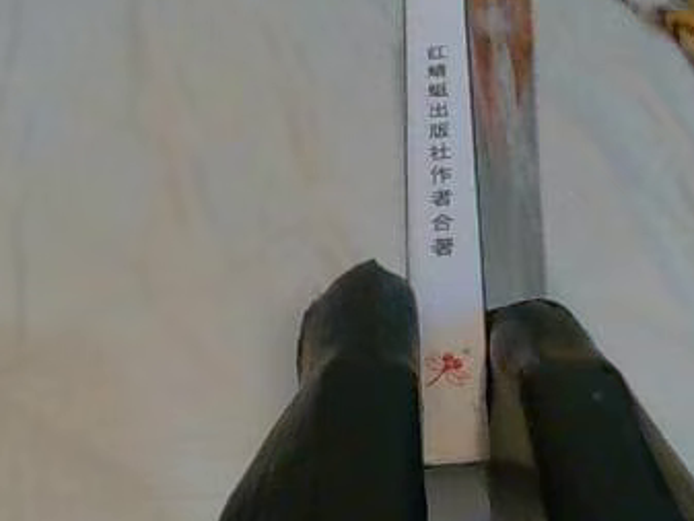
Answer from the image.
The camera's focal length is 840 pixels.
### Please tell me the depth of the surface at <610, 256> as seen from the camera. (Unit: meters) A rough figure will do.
0.46 meters from the camera.

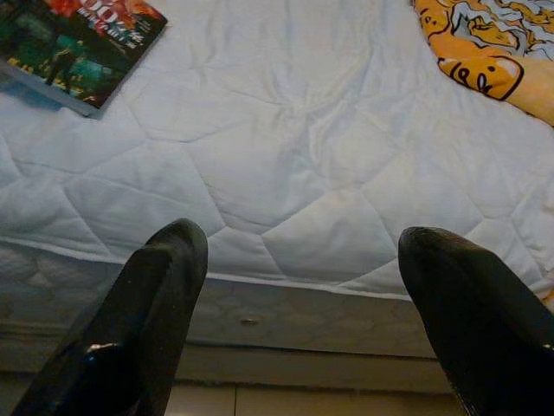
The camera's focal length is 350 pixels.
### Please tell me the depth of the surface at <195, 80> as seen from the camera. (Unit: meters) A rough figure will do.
0.40 meters from the camera.

